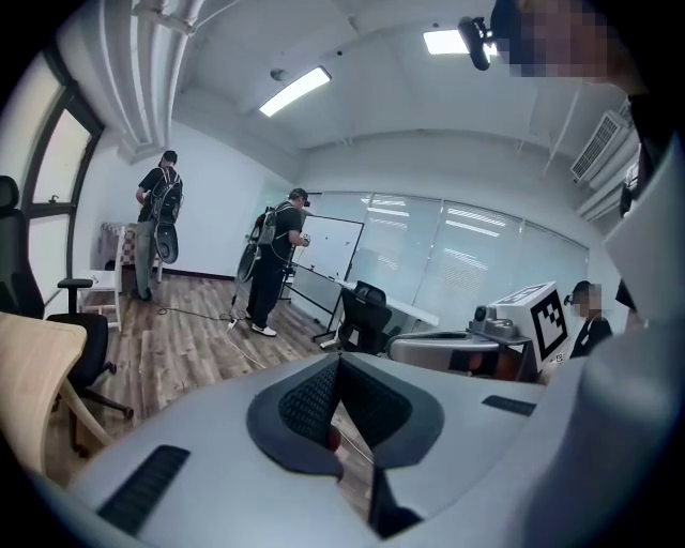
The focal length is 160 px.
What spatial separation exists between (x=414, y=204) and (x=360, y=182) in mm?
1059

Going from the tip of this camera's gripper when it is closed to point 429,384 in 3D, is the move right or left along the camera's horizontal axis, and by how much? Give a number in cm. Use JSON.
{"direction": "right", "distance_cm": 3.5}

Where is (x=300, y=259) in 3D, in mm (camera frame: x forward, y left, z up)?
(2666, 634, 269)

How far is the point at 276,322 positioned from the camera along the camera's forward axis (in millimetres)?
2186

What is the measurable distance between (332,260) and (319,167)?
2.36m

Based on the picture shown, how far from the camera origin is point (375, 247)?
2351 millimetres

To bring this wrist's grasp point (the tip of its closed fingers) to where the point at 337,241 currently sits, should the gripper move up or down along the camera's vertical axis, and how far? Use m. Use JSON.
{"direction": "up", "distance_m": 0.544}

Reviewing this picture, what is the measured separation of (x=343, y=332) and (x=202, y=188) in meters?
3.17

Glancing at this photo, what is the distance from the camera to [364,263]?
242.3 cm

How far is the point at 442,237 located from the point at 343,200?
1.77m

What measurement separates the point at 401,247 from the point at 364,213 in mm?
853

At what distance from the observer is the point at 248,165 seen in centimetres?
251.8

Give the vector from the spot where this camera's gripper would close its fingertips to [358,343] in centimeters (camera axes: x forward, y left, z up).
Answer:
(136.1, -18.3, -59.3)

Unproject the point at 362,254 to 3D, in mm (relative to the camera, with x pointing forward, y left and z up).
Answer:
(2459, -374, 330)

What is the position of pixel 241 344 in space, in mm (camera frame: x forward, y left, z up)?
(1456, 998, -711)

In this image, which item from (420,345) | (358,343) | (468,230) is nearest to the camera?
(420,345)

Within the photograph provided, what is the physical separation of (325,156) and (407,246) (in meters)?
2.72

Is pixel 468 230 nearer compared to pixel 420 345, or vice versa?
pixel 420 345

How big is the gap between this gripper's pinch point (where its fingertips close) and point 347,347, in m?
1.59

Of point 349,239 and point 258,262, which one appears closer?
point 258,262

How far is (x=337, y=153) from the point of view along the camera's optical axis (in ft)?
9.54

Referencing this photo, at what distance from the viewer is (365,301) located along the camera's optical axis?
129.4 centimetres

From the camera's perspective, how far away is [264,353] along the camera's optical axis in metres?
1.47

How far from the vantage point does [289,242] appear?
1.71m

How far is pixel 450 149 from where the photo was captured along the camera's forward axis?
1.75 meters

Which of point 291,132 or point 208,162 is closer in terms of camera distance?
point 208,162

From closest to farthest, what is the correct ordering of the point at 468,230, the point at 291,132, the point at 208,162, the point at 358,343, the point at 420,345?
the point at 420,345 < the point at 358,343 < the point at 468,230 < the point at 208,162 < the point at 291,132
